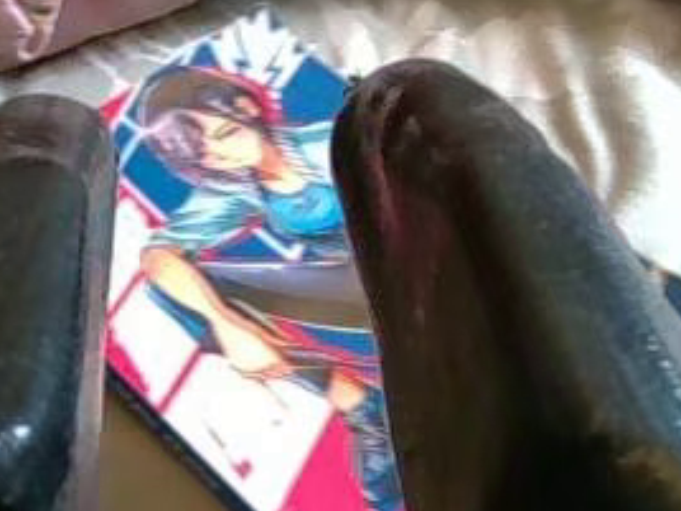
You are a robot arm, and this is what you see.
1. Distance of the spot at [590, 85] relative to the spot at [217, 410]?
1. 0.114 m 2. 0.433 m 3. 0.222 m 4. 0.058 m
3. 0.222 m
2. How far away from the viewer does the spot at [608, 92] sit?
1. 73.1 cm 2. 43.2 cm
2. 43.2 cm
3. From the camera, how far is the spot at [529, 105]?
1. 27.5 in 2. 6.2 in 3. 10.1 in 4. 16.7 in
4. 16.7 in
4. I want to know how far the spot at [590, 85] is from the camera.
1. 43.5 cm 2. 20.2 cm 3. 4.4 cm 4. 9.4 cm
1. 43.5 cm
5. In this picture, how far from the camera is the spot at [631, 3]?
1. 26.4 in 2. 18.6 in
2. 18.6 in
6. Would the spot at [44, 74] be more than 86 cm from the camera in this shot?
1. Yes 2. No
2. No
